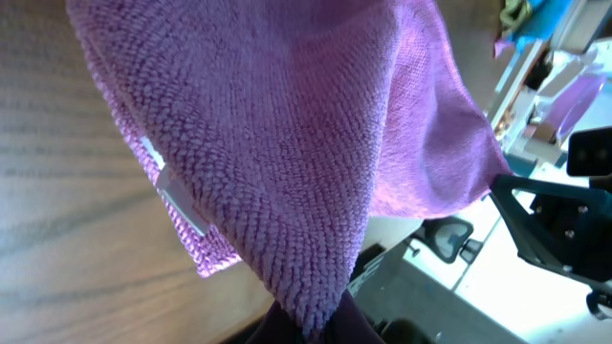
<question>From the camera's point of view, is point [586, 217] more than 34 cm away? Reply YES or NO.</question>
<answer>NO</answer>
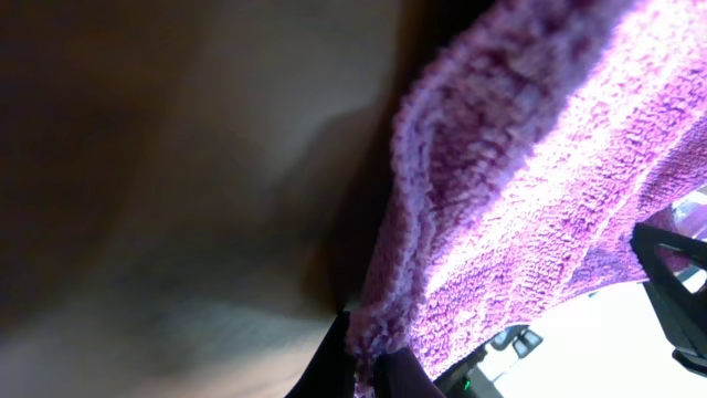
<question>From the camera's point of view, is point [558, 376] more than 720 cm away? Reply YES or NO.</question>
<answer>NO</answer>
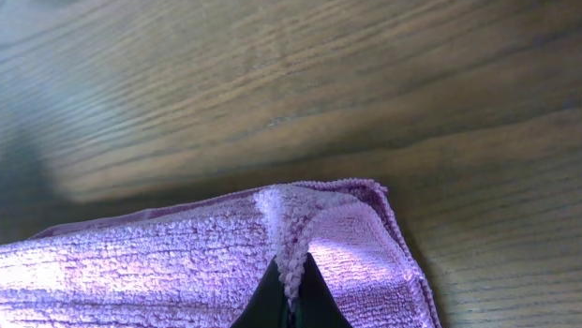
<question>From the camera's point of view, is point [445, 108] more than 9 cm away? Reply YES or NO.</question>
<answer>YES</answer>
